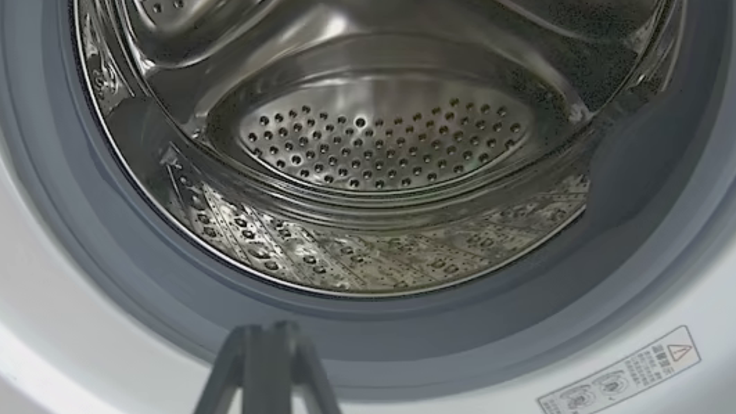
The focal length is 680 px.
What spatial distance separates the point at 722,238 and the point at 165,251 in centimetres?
28.6

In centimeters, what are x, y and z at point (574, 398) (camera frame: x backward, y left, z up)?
(-37.7, -11.2, -10.5)

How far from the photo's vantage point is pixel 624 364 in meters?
0.364

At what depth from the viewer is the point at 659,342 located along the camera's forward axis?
14.03 inches

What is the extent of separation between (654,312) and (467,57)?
1.334 feet

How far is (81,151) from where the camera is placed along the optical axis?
14.13 inches

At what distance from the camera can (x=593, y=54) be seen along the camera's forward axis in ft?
2.252

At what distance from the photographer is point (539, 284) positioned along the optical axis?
0.375m

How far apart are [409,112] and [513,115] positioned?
0.105 meters

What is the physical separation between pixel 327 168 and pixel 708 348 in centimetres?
47.9

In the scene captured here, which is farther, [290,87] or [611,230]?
[290,87]

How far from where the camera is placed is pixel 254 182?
2.491 ft

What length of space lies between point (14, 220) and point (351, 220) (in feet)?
1.495

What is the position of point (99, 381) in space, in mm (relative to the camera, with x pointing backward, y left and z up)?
(-388, 163, -105)

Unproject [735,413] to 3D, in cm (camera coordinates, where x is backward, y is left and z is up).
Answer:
(-35.3, -18.4, -10.4)

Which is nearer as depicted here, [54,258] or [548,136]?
[54,258]

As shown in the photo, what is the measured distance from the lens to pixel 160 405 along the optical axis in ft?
1.295

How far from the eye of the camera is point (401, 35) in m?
0.692

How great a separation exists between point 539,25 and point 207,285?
0.429 meters

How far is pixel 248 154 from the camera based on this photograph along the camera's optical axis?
29.83 inches
